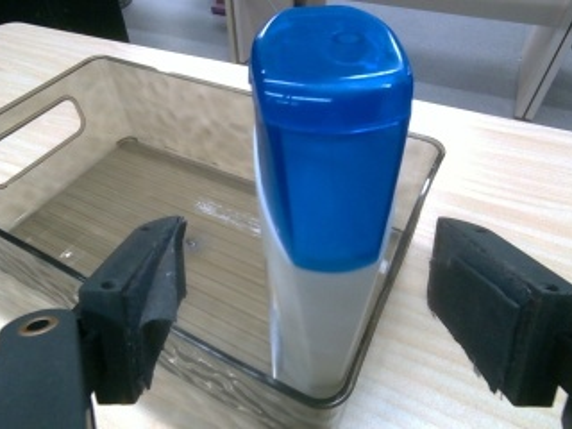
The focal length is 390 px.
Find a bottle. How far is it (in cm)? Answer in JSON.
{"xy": [331, 68], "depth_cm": 7.3}
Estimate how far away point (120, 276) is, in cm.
7.1
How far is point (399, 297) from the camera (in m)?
0.232
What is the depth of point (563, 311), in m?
0.066
